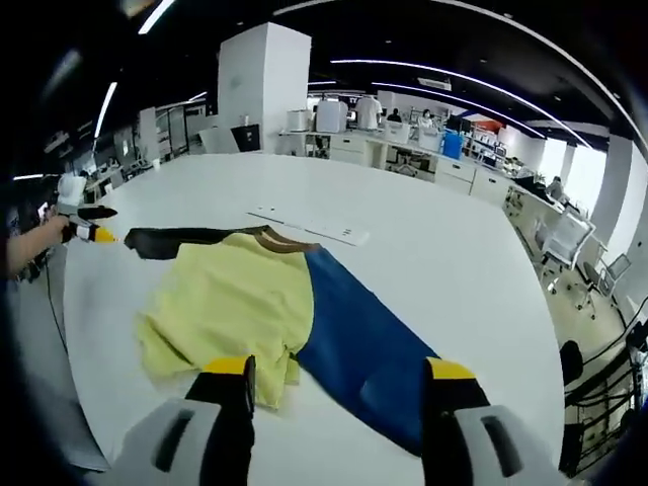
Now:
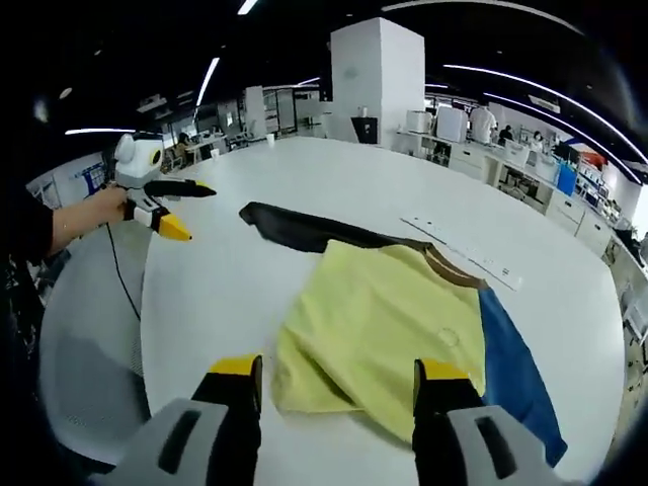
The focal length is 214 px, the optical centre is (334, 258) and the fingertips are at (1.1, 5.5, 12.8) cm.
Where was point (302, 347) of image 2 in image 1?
[155, 327]
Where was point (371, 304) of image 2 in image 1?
[208, 286]
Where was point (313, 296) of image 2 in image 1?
[163, 289]
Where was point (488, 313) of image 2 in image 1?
[317, 270]
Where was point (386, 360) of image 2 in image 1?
[218, 327]
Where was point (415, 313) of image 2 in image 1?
[244, 285]
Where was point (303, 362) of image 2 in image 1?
[157, 338]
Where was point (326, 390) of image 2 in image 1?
[174, 356]
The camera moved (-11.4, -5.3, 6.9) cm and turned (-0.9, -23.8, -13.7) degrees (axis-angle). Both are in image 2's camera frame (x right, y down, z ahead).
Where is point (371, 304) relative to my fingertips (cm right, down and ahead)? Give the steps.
Match in image 1: (208, 286)
Lens distortion: too large to triangulate
Depth by eye ≈ 27.0 cm
Right of the camera ≈ 4.8 cm
Down from the camera ≈ 5.9 cm
Offset = (right, down, depth) - fingertips = (4.8, 5.9, 27.0) - (1.1, 5.5, 12.8) = (3.7, 0.4, 14.2) cm
Is that point where the fingertips would close? no
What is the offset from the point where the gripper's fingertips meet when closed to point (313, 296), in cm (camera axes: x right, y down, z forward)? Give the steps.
Match in image 1: (163, 289)
Lens distortion: significant, but it mostly cancels in the depth
Corrected for the turn = (163, 289) rotated by (0.9, 23.8, 13.7) degrees = (275, 256)
Shift in y = 256 - 296 = -40 px
Pixels from centre = 256 - 258 = -2 px
Depth = (focal length · move down - pixels from centre · move ahead) / shift = (214 · (-5.3) - (-2) · 6.9) / (-40) = (-1134.2 - (-13.8)) / (-40) = -1120.4 / (-40) = 28.0 cm
Right of the camera = (x - centre x) · depth / focal length = (313 - 334) · 28.0 / 214 = -2.7 cm
Down from the camera = (y - centre y) · depth / focal length = (296 - 258) · 28.0 / 214 = 5.0 cm
Offset = (right, down, depth) - fingertips = (-2.7, 5.0, 28.0) - (1.1, 5.5, 12.8) = (-3.8, -0.5, 15.2) cm
Is that point where the fingertips would close? no
